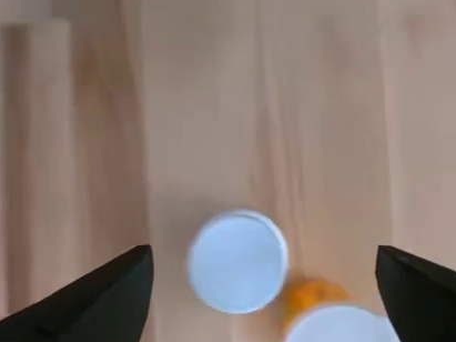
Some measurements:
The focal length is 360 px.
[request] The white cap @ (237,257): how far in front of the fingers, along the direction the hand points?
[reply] 0.7in from the fingertips.
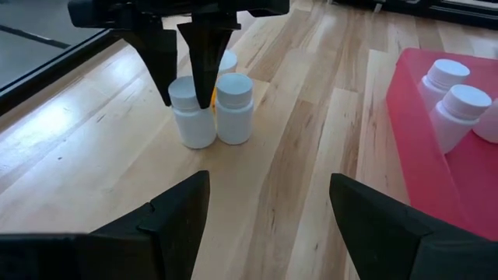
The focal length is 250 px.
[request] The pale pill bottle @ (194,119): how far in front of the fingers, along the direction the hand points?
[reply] 5.6in from the fingertips.
